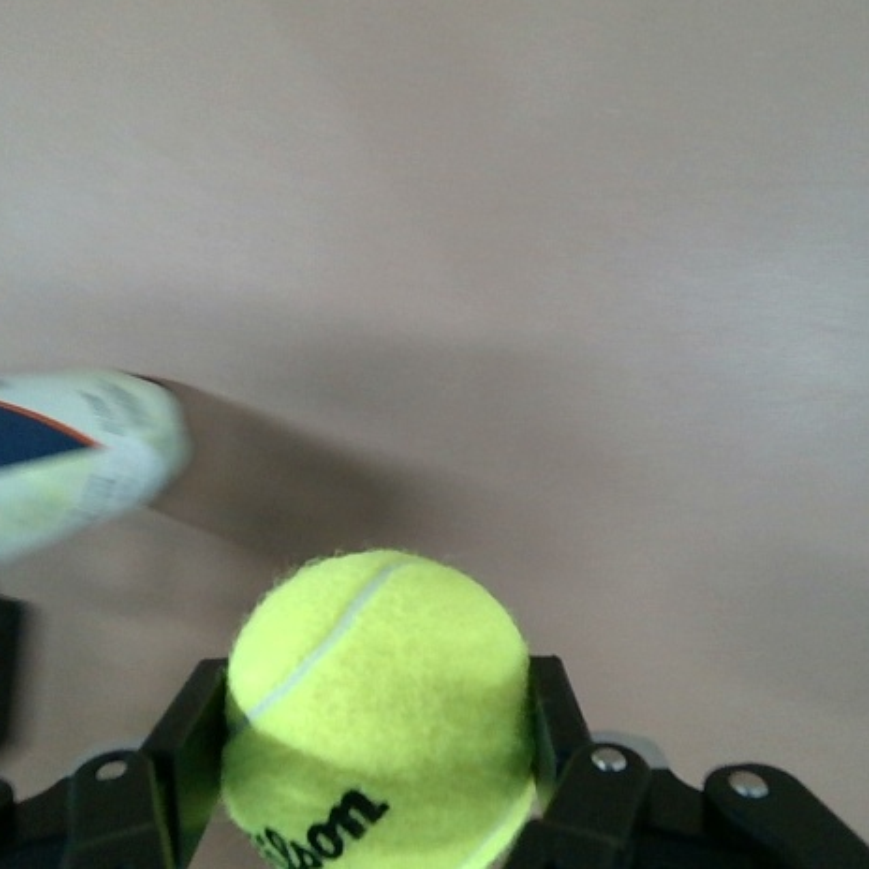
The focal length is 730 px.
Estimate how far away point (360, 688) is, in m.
0.123
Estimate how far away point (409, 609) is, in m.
0.133
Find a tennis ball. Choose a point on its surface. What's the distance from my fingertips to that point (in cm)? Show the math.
Where the fingertips would meet: pixel (380, 686), depth ≈ 16.4 cm
Tennis ball: pixel (379, 746), depth ≈ 11.9 cm
Ahead = object depth - fingertip depth = 11.9 - 16.4 = -4.5 cm
Right of the fingertips ≈ 0.3 cm
Down from the fingertips ≈ -0.6 cm
Straight-line distance = √(ahead² + right² + down²) = √((-4.5)² + 0.3² + (-0.6)²) = 4.5 cm
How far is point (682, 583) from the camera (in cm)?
34.7
